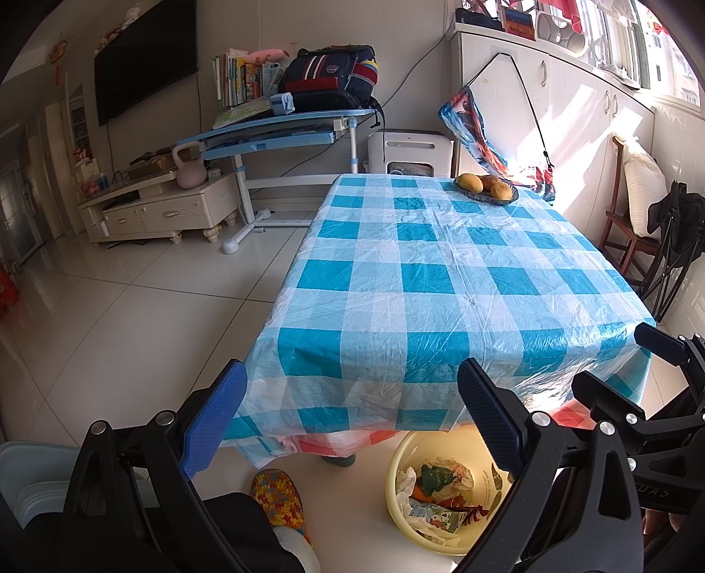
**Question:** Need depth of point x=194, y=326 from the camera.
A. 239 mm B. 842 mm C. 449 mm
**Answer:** B

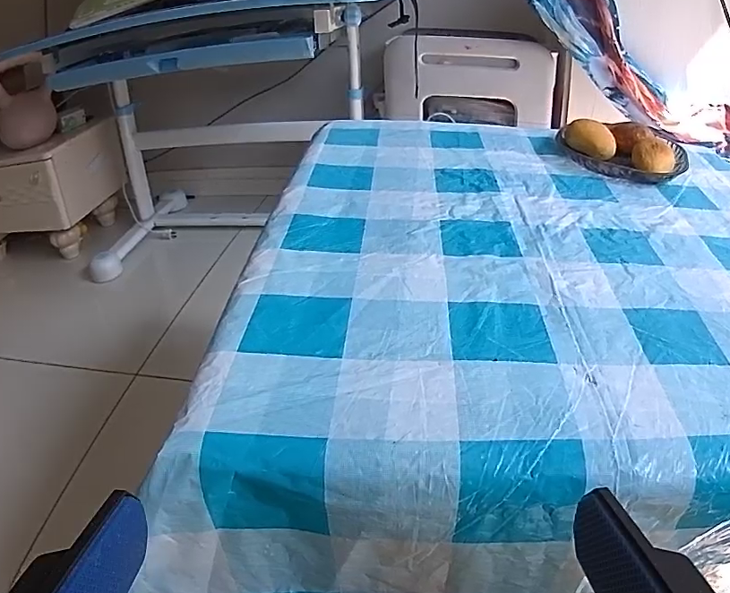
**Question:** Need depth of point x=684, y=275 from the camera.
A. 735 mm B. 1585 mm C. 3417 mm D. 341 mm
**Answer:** D

